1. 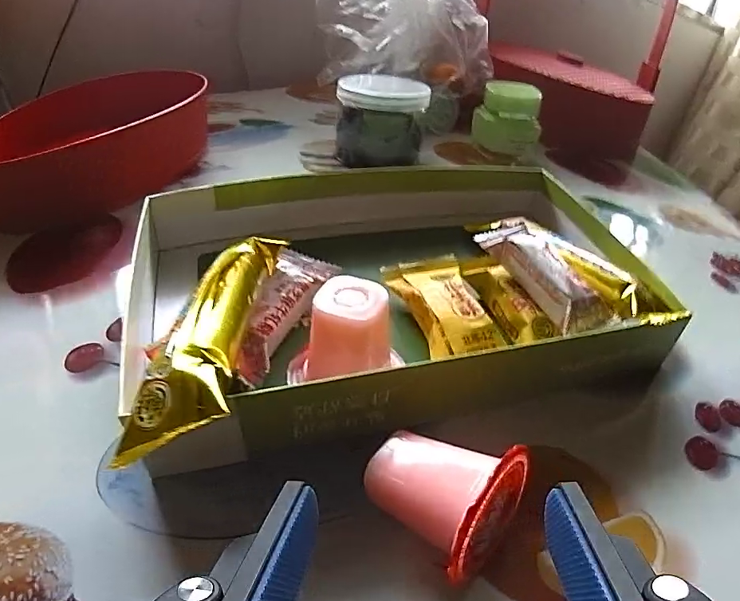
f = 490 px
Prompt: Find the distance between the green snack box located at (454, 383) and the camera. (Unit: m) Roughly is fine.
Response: The depth is 0.17 m.

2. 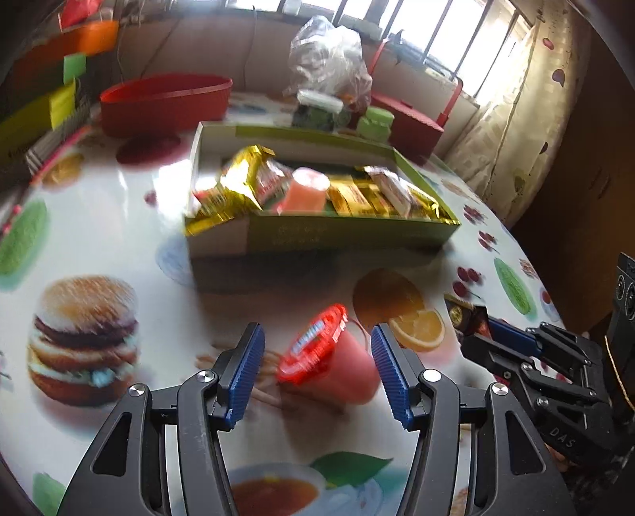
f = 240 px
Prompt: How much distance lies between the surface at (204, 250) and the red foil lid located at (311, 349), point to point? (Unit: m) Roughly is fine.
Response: roughly 0.09 m

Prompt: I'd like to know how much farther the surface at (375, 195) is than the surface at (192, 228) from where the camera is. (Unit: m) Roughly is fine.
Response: The gap is 0.12 m.

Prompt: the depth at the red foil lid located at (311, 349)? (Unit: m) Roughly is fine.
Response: About 0.10 m from the camera.

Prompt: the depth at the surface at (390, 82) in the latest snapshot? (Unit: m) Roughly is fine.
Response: The surface at (390, 82) in the latest snapshot sits about 0.51 m away.

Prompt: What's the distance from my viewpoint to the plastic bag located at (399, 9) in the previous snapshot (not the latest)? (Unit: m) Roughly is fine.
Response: About 0.39 m.

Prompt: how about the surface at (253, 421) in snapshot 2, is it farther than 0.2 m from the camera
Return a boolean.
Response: false

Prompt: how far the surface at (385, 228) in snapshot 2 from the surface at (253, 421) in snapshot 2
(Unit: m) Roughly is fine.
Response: About 0.16 m apart.

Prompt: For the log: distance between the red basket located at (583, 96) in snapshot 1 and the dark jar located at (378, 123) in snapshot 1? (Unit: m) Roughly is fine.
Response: Best guess: 0.23 m.

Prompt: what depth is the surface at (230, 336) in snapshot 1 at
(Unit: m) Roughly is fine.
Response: 0.15 m or so.

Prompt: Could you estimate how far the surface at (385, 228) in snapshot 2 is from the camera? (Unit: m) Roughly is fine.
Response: It's 0.18 m away.

